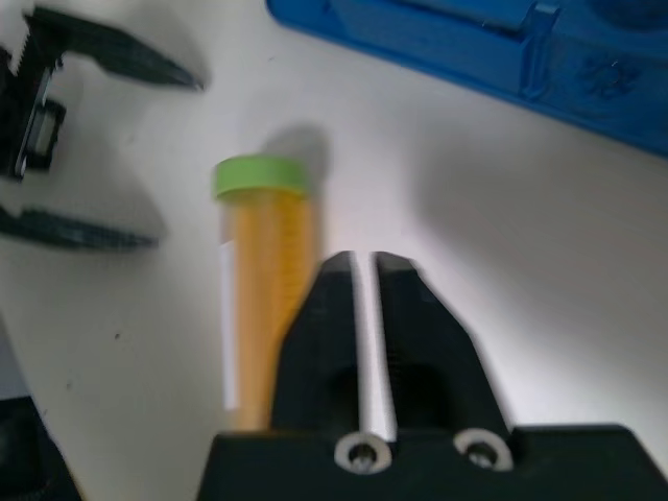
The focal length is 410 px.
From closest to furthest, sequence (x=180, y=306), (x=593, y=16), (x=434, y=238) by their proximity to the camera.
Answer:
1. (x=593, y=16)
2. (x=434, y=238)
3. (x=180, y=306)

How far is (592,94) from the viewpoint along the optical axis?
0.12m

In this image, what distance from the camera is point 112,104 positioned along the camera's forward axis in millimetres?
203

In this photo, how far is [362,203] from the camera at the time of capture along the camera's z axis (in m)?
0.15

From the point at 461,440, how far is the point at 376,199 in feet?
0.35

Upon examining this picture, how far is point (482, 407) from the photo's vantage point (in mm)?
61

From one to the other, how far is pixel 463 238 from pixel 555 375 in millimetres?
51

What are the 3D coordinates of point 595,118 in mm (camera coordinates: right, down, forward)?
(81, -40, 123)

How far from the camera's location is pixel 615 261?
0.404ft

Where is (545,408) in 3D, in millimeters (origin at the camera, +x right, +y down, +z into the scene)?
(67, 49, 126)

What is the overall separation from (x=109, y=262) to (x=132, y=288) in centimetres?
1.9

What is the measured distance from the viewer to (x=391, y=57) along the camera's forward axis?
5.95 inches

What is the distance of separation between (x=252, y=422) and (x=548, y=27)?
14.0 centimetres

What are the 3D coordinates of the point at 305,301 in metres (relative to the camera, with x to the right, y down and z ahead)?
(-0.004, 0.010, 0.080)

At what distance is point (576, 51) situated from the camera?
4.08 inches

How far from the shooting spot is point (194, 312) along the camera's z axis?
174 mm

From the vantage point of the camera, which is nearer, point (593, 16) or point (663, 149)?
point (593, 16)

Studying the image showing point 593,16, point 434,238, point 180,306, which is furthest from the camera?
point 180,306

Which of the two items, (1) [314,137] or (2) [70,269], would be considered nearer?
(1) [314,137]

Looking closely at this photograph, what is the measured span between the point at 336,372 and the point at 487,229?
92mm

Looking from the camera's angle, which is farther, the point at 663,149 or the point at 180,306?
the point at 180,306

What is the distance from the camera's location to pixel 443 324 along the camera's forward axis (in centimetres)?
7.4

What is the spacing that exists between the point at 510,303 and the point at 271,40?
14.2 cm
